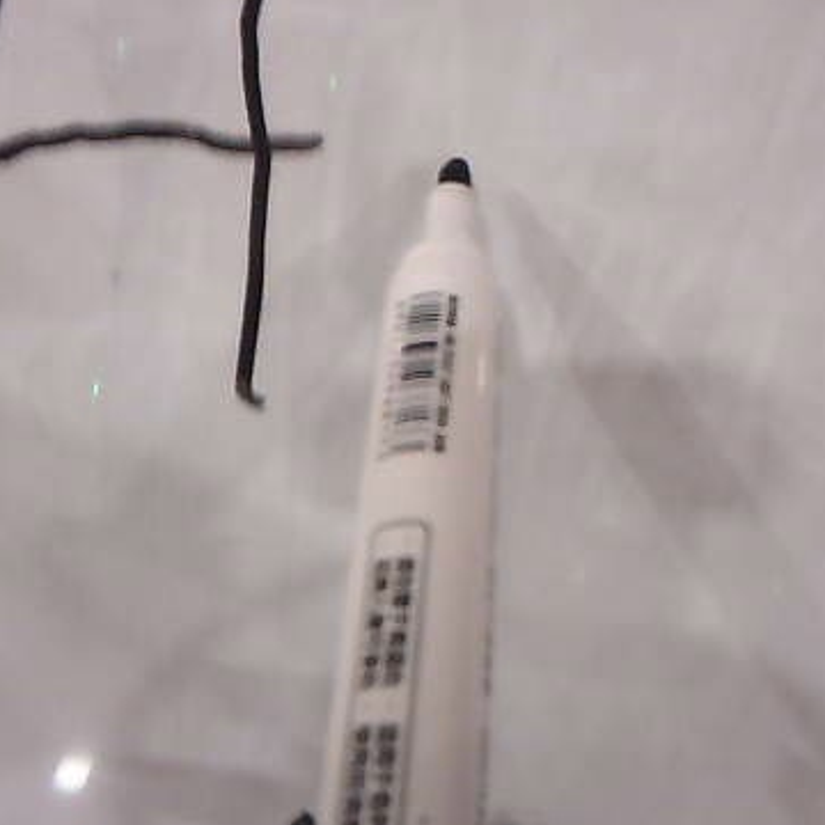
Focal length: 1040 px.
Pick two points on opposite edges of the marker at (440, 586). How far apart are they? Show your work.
Physical size ≈ 1.4 cm
Opposite edges: (351, 579), (490, 590)
Size in the image = √((490 − 351)² + (590 − 579)²) = 139 px
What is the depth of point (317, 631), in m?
0.21
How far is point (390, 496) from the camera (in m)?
0.11
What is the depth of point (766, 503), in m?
0.17
